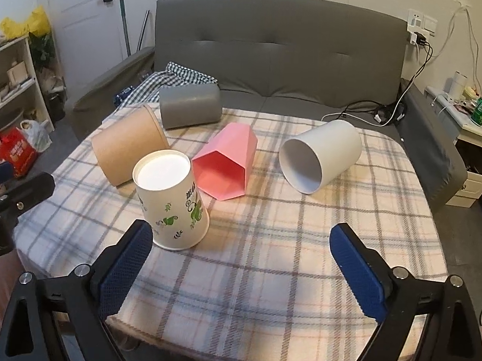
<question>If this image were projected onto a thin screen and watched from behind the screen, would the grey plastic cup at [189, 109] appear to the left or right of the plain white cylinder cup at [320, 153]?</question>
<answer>Right</answer>
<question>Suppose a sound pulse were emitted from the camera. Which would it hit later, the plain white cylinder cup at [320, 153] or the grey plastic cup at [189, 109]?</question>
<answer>The grey plastic cup</answer>
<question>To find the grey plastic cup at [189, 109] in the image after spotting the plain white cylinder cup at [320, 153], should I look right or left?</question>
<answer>Left</answer>
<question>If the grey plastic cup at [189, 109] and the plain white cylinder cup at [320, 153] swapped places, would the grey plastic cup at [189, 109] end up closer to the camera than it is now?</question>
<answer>Yes</answer>
